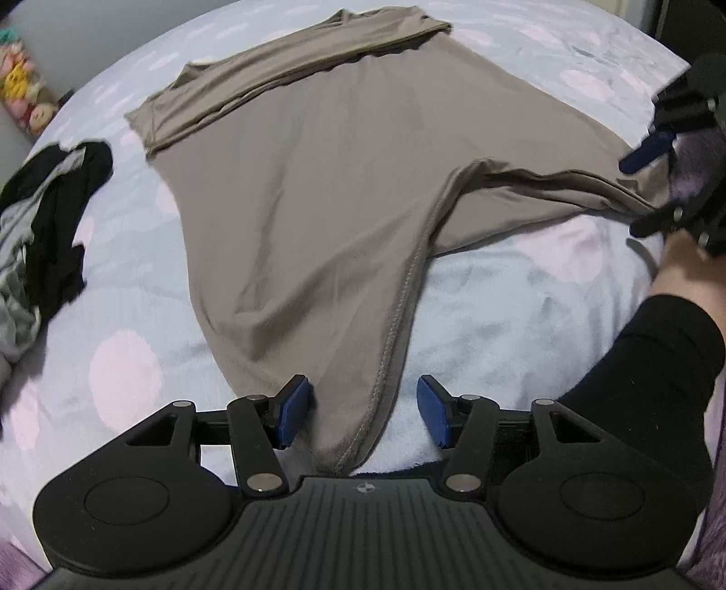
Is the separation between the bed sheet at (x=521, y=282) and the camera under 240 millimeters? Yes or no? yes
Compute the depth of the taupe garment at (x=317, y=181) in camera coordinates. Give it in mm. I'd estimate 220 millimeters.
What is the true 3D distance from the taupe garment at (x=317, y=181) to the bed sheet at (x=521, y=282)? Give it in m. Just about 0.147 meters.
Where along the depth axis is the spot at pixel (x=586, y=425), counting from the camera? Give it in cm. Approximately 7.4 centimeters.
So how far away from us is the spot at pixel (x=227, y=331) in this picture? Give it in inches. Depth: 6.9 inches.
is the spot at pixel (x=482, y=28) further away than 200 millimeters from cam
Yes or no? yes
